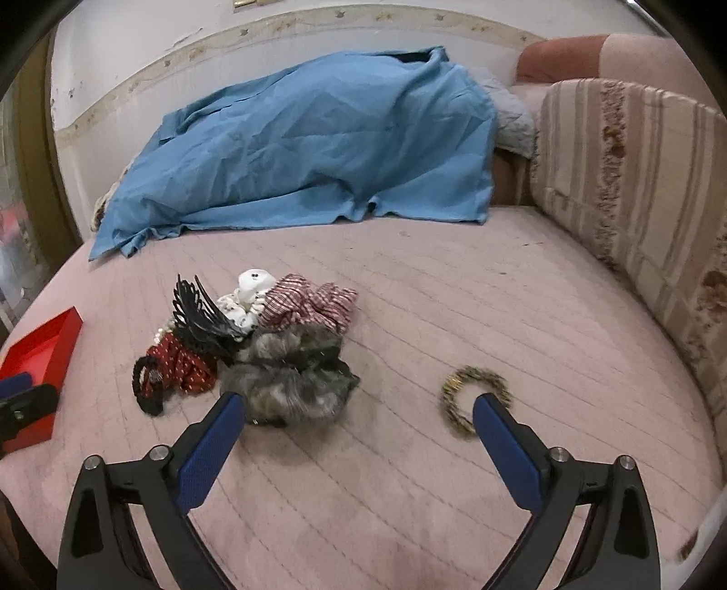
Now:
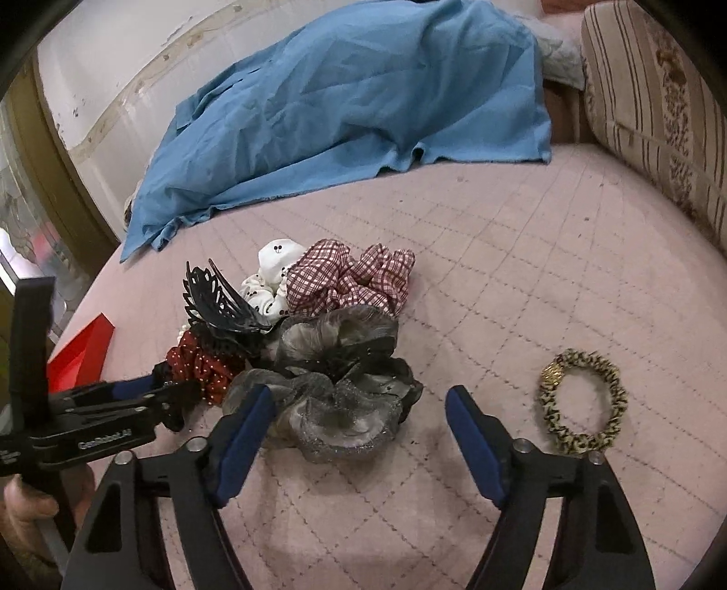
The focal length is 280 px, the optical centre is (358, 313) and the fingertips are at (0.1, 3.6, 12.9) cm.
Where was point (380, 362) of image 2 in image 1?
[331, 363]
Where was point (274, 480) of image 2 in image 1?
[243, 449]
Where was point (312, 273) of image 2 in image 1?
[283, 299]
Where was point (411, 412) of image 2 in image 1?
[349, 403]
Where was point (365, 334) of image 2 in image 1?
[318, 345]
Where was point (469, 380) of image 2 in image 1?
[391, 384]
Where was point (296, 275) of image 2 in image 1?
[271, 298]
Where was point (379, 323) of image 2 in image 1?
[329, 337]
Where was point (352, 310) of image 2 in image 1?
[310, 327]
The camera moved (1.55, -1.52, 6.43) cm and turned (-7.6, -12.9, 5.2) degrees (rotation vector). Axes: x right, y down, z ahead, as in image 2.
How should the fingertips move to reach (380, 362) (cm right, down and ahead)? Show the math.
Same point in image 1: (331, 363)
Lens distortion: small
Without the rotation = (331, 363) rotated by (7.6, 12.9, -5.2) degrees = (397, 325)
Disparity in y = 325 - 362 = -37 px
Pixels from centre = 325 - 313 = 12 px
Depth = (focal length * move down - pixels from centre * move ahead) / disparity = (280 * (-1.52) - 12 * 6.43) / (-37) = (-425.6 - 77.16) / (-37) = -502.76 / (-37) = 13.6 cm
Right of the camera = (x - centre x) * depth / focal length = (380 - 358) * 13.6 / 280 = 1.1 cm
Down from the camera = (y - centre y) * depth / focal length = (362 - 313) * 13.6 / 280 = 2.4 cm
Offset = (right, down, depth) - fingertips = (1.1, 2.4, 13.6) - (0.1, 3.6, 12.9) = (1.0, -1.2, 0.7) cm
Between the fingers? maybe
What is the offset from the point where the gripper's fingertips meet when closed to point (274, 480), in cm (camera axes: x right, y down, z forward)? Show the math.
Same point in image 1: (243, 449)
Lens distortion: significant, but it mostly cancels in the depth
Without the rotation = (243, 449) rotated by (7.6, 12.9, -5.2) degrees = (325, 405)
Disparity in y = 405 - 480 = -75 px
Pixels from centre = 405 - 313 = 92 px
Depth = (focal length * move down - pixels from centre * move ahead) / disparity = (280 * (-1.52) - 92 * 6.43) / (-75) = (-425.6 - 591.56) / (-75) = -1017.16 / (-75) = 13.6 cm
Right of the camera ~ -4.9 cm
Down from the camera ~ 9.7 cm
Offset = (right, down, depth) - fingertips = (-4.9, 9.7, 13.6) - (0.1, 3.6, 12.9) = (-5.0, 6.1, 0.7) cm
Between the fingers? no
